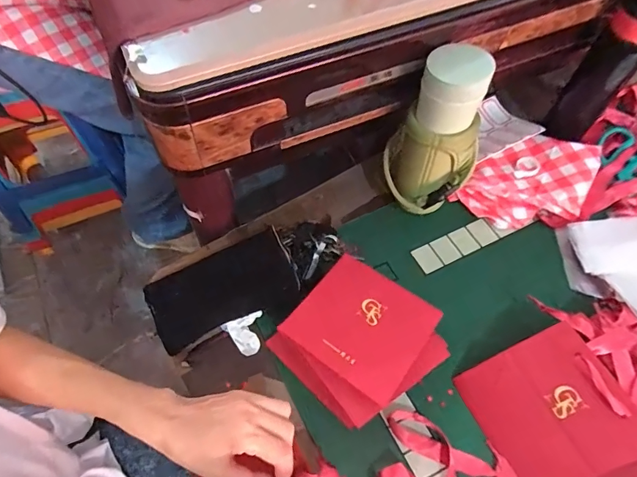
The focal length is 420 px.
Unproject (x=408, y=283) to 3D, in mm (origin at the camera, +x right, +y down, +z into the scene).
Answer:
(119, 62, 572)

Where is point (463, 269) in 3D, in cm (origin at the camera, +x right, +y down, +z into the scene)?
(19.3, 4.4, 58.3)

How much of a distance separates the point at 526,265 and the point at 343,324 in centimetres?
27.6

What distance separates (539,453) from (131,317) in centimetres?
91.5

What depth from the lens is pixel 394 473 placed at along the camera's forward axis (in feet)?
1.417

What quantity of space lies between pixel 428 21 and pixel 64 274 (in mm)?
1064

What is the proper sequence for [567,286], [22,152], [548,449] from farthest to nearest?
[22,152]
[567,286]
[548,449]

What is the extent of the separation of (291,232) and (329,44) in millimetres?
254

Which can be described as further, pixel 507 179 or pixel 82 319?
pixel 82 319

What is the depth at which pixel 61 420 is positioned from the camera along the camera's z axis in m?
0.471

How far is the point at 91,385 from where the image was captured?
362 millimetres

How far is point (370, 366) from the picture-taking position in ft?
1.510

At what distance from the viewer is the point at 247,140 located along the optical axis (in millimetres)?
460

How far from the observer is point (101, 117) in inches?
30.92

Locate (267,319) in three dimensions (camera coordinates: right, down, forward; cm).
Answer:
(-6.8, 10.5, 53.1)

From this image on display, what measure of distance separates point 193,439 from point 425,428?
10.32 inches

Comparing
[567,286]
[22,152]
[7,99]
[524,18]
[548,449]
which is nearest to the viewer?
[548,449]

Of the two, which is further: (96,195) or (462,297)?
(96,195)

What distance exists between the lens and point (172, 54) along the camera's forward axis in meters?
0.394

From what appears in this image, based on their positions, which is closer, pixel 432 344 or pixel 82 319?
pixel 432 344

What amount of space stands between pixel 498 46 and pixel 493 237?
24.3 cm

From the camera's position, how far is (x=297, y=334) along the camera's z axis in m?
0.470

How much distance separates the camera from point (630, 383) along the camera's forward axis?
0.450 metres
